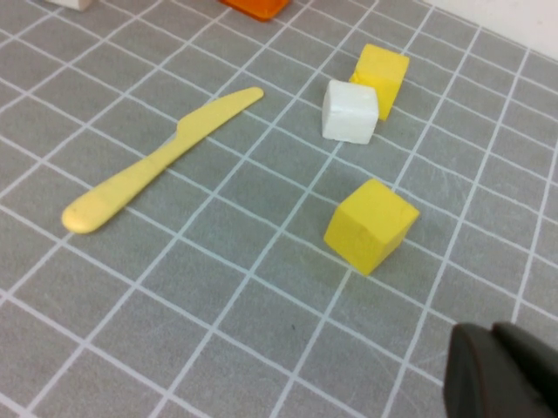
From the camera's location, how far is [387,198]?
1.009ft

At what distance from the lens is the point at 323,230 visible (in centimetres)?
33.1

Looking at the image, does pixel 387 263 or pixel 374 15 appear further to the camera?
pixel 374 15

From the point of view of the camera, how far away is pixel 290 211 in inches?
13.21

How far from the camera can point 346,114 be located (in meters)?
0.36

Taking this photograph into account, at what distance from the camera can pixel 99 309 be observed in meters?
0.28

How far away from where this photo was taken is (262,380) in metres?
0.27

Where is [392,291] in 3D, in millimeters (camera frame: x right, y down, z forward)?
(68, 42, 313)

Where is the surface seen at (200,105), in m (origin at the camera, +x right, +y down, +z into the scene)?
(-0.055, -0.082, 0.378)

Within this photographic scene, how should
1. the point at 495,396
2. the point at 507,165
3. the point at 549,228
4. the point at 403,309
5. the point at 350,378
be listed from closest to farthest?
the point at 495,396
the point at 350,378
the point at 403,309
the point at 549,228
the point at 507,165

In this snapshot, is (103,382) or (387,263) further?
(387,263)

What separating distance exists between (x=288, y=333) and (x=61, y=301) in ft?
0.39

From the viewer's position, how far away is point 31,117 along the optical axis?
0.34 metres

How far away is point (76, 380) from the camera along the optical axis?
25.2cm

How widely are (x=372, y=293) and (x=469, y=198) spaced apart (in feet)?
0.38

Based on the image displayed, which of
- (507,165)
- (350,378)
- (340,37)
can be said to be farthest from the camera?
(340,37)

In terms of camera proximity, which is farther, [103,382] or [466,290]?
[466,290]

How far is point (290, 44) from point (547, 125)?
8.71 inches

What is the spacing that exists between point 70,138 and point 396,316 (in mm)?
229

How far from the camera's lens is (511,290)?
329 millimetres

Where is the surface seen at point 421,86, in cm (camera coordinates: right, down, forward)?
(11.9, -11.1, 43.9)

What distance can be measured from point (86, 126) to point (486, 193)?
277 mm

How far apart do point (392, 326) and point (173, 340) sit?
0.397ft
